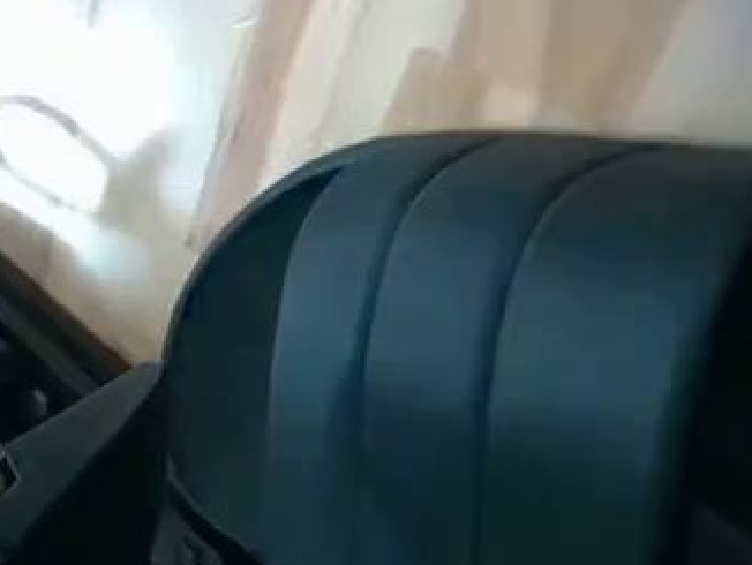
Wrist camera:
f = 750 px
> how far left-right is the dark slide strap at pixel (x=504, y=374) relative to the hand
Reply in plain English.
17 mm right.
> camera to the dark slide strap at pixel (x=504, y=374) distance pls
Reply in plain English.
It's roughly 88 mm from the lens.
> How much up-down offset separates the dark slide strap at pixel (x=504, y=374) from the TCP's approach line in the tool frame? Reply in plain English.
Shift 13 mm up to line up.
